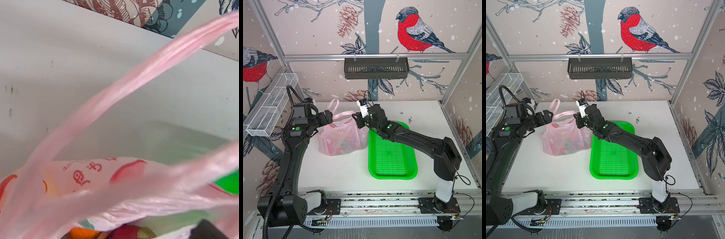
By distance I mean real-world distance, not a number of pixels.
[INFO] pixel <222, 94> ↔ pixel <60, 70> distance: 15.5 in
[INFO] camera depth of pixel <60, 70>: 17.1 in
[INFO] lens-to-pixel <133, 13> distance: 22.1 in
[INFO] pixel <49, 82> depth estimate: 16.4 in
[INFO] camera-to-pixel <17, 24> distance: 16.4 in
